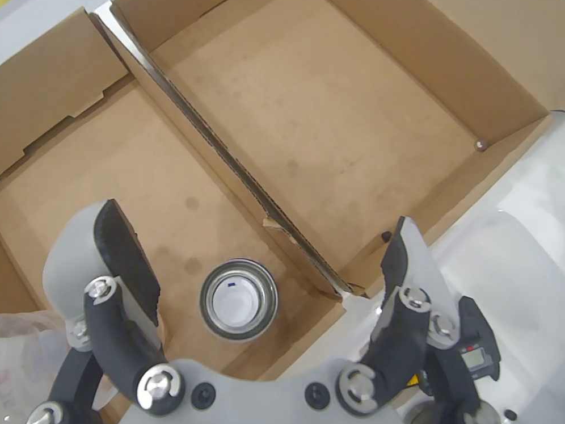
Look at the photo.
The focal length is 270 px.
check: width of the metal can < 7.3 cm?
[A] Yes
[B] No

[A]

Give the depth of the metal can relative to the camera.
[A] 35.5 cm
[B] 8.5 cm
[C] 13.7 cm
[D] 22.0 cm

[C]

